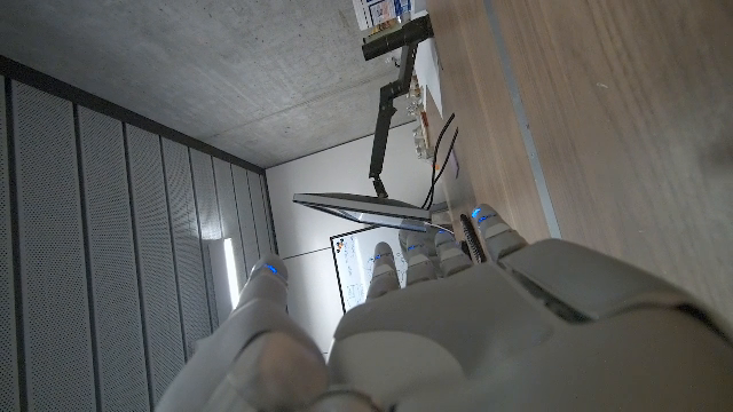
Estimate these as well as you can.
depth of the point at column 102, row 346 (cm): 107.6
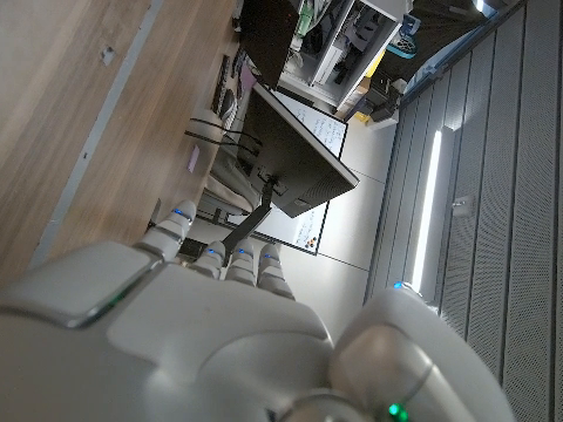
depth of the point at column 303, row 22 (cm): 195.0
